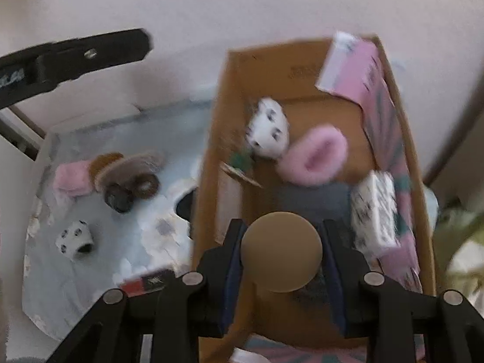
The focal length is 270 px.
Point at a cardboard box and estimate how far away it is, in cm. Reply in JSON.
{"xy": [284, 71], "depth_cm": 30.8}
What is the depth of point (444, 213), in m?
0.515
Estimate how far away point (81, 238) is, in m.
0.289
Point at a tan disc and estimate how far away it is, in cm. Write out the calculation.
Location: (281, 245)
Edges: (241, 252), (322, 252)
Apparent size = 322 - 241 = 81 px
Physical size ~ 3.1 cm
Depth = focal length * physical size / apparent size = 270 * 3.1 / 81 = 10.3 cm
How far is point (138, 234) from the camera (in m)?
0.308
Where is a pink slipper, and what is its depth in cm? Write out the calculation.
Location: (315, 158)
Edges: (288, 181), (343, 135)
Apparent size = sqrt((343 - 288)**2 + (181 - 135)**2) = 72 px
Physical size ~ 7.2 cm
Depth = focal length * physical size / apparent size = 270 * 7.2 / 72 = 27.0 cm
